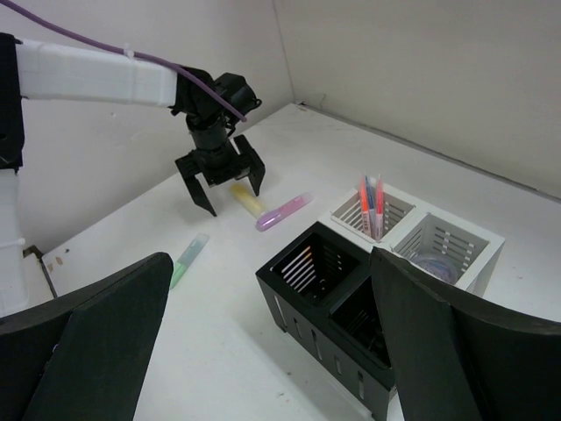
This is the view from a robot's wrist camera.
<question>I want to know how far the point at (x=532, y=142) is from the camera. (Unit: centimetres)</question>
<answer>about 55.8 centimetres</answer>
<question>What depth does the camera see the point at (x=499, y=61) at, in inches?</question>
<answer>about 20.8 inches</answer>
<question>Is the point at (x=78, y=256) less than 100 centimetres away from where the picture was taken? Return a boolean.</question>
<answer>true</answer>
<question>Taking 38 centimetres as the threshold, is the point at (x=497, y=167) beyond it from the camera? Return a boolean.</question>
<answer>true</answer>
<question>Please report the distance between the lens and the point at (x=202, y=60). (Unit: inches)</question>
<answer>about 30.7 inches</answer>
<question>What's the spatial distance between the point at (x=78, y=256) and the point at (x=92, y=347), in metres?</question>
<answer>about 0.686 metres</answer>
